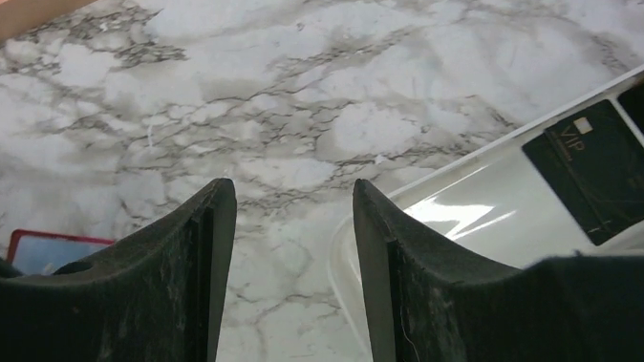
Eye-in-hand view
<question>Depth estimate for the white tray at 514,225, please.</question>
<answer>30.2 cm</answer>
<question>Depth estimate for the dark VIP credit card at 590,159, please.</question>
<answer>30.3 cm</answer>
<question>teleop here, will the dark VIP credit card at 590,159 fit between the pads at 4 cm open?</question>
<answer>no</answer>
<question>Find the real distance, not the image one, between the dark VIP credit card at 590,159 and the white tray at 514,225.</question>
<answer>7.5 cm</answer>
